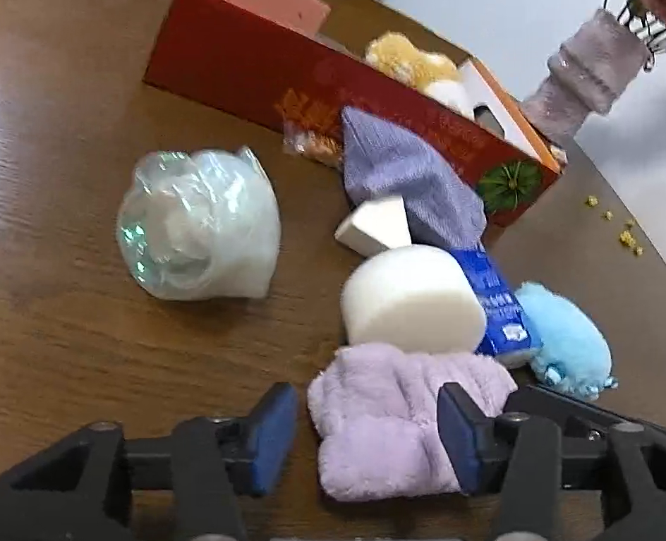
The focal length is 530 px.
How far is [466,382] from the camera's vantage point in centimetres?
19.6

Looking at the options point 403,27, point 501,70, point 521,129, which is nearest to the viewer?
point 521,129

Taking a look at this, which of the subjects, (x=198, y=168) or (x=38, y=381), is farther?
(x=198, y=168)

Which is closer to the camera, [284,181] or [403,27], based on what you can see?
[284,181]

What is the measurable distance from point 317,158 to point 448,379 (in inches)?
7.58

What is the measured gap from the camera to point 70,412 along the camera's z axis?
0.509ft

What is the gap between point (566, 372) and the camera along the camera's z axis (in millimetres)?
292

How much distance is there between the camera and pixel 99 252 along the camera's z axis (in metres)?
0.205

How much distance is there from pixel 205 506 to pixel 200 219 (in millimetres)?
128

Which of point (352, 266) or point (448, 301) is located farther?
point (352, 266)

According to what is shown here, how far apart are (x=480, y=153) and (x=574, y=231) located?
0.254 metres

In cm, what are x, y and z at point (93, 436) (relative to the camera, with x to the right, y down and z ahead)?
(-4.7, 3.2, 9.1)

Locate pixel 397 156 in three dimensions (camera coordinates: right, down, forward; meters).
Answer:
(0.038, -0.068, 0.310)

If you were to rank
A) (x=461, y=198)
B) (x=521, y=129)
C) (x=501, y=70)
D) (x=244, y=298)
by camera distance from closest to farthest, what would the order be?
(x=244, y=298) < (x=461, y=198) < (x=521, y=129) < (x=501, y=70)

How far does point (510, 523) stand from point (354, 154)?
284 millimetres

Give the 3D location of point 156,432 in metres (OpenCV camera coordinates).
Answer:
(-0.061, 0.055, 0.168)

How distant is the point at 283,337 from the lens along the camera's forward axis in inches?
9.03

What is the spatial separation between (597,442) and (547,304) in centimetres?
23.3

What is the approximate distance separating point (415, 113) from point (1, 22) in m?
0.287

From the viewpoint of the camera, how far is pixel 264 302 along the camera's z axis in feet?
0.780

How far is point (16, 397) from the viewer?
147mm

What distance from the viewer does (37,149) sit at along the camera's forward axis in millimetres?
218

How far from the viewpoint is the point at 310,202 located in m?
0.309
